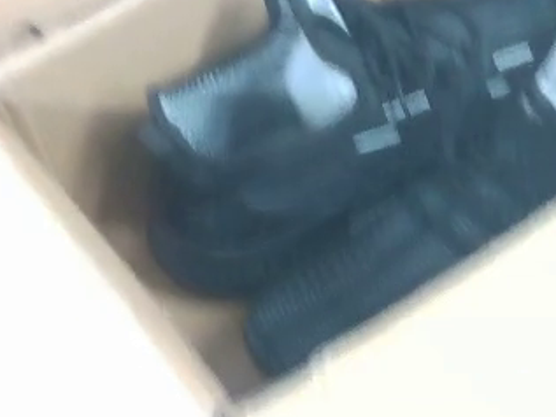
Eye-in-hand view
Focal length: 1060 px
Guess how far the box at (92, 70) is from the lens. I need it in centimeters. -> 49.9
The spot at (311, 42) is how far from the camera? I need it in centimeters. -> 47.5
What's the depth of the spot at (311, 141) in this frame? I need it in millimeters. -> 485
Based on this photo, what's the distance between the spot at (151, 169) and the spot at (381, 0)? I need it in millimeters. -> 138
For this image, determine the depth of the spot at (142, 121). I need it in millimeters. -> 528
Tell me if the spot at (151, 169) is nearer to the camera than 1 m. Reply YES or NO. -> YES
